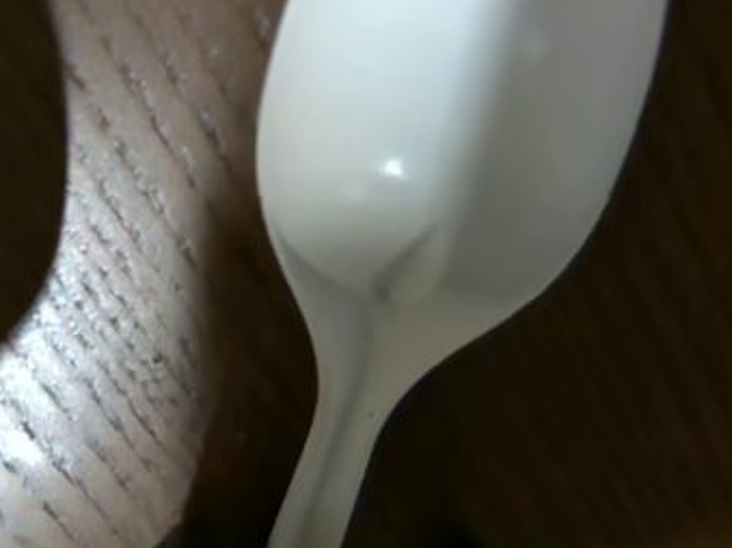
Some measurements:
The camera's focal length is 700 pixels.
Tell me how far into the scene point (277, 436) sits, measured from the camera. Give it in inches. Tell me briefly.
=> I'd estimate 3.4 inches.
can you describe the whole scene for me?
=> a smooth, shiny white spoon is seen up close, with its handle running off the bottom edge. behind it is a dark brown surface that looks like wood grain, with a bright patch of glare on the left. part of the spoon's bowl is cut off at the top.
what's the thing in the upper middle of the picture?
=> it's a white spoon, with its bowl toward the top and its handle running down.
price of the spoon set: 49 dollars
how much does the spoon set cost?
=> 49 dollars
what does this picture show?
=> it's a close-up of a white spoon over a dark, wood-grained surface with bright glare on the left side.
